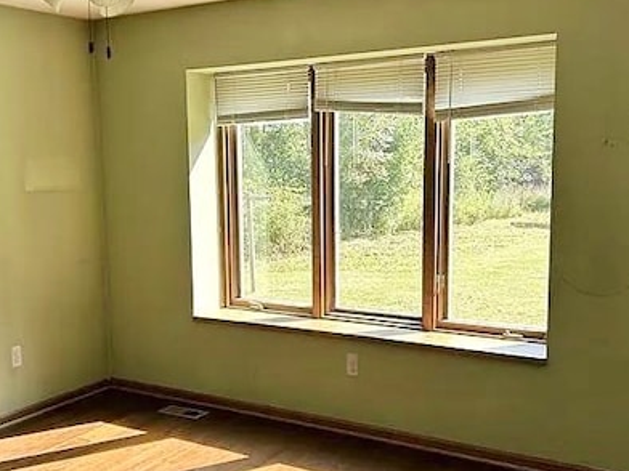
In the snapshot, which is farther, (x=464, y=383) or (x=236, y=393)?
(x=236, y=393)

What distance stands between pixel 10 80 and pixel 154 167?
3.09 ft

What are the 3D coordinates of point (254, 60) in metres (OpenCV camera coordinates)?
(-0.33, -0.97, 4.11)

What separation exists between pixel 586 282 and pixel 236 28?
2.26m

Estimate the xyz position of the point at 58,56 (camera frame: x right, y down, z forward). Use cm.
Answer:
(-153, -107, 440)

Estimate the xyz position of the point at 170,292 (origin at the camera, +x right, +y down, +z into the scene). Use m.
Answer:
(-0.88, 0.35, 4.54)

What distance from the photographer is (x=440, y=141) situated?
3.84 metres

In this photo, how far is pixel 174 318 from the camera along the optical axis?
179 inches

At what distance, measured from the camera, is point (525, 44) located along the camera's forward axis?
3.53 m

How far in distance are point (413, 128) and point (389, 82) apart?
0.27 metres

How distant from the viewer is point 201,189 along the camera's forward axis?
176 inches

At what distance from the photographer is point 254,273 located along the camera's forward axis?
4599 millimetres

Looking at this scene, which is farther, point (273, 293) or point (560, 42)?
point (273, 293)

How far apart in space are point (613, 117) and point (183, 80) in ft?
7.71

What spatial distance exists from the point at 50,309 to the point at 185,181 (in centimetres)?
113

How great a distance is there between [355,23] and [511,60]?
2.58 feet

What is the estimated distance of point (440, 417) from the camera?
12.3ft

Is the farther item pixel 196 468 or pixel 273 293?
pixel 273 293

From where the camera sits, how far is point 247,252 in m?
4.61

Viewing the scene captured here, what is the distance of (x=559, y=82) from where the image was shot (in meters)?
3.34

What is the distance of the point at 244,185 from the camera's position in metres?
4.56
